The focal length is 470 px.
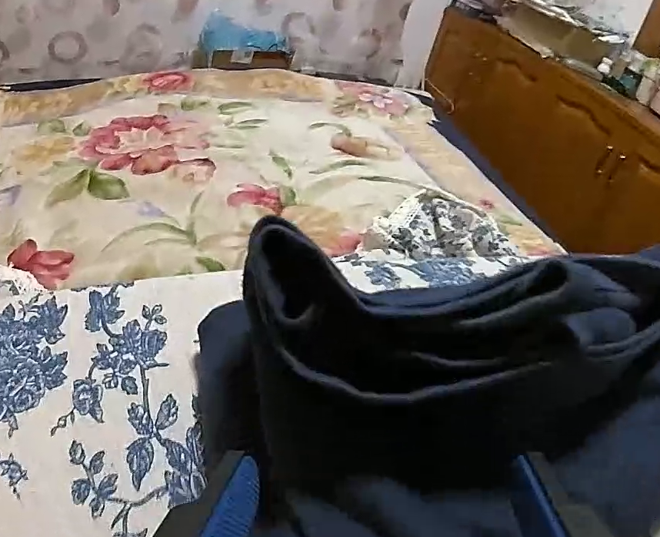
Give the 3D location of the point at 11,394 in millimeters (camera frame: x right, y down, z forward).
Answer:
(-129, 43, 155)

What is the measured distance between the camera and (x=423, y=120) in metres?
1.209

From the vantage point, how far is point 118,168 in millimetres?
736

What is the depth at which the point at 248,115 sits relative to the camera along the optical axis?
3.220ft

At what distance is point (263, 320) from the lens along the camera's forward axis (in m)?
0.125

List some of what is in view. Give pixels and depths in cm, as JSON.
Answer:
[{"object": "navy garment", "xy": [472, 382], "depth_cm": 11.5}, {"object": "wooden cabinet", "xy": [595, 156], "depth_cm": 127.6}, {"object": "blue-flowered sheet", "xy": [89, 382], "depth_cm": 16.7}]

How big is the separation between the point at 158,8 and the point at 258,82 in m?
0.798

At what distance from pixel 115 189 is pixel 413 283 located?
0.595 metres

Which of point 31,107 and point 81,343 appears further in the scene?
point 31,107

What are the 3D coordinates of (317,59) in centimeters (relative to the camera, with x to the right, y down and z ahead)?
(-7.0, -86.6, 184.3)

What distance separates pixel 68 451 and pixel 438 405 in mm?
129

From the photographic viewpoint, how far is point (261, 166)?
822 mm

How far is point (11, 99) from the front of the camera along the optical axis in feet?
2.904

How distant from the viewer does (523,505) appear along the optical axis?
90 mm

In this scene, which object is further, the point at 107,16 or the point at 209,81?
the point at 107,16

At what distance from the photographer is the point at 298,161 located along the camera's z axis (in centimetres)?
86.0

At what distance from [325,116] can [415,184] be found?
1.001 ft

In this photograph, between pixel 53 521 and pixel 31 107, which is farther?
pixel 31 107
